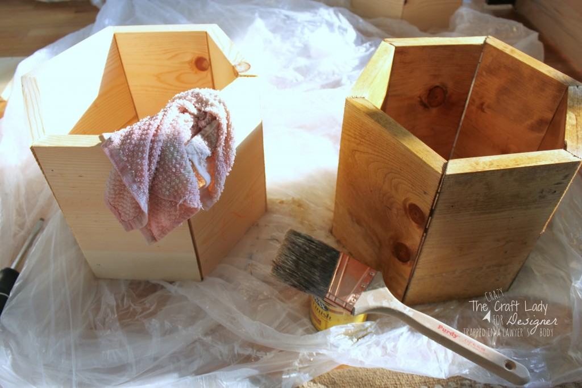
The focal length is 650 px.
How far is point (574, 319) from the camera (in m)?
0.70
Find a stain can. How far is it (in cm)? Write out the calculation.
Pixel: (331, 315)
Edges: (310, 311), (365, 320)
Size in the image = sqrt((365 - 310)**2 + (320 - 311)**2) = 56 px
Real size ~ 5.8 cm
Depth = focal length * real size / size in the image = 650 * 5.8 / 56 = 67.3 cm
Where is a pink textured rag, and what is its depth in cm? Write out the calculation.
Pixel: (170, 163)
Edges: (121, 224), (221, 99)
Size in the image = sqrt((221 - 121)**2 + (224 - 99)**2) = 160 px
Real size ~ 14.9 cm
Depth = focal length * real size / size in the image = 650 * 14.9 / 160 = 60.5 cm
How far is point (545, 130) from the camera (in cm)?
71.0
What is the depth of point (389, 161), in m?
0.63
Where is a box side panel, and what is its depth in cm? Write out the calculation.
Pixel: (383, 191)
Edges: (370, 103), (398, 297)
Size in the image = sqrt((398 - 370)**2 + (297 - 103)**2) = 196 px
Real size ~ 20.1 cm
Depth = focal length * real size / size in the image = 650 * 20.1 / 196 = 66.7 cm
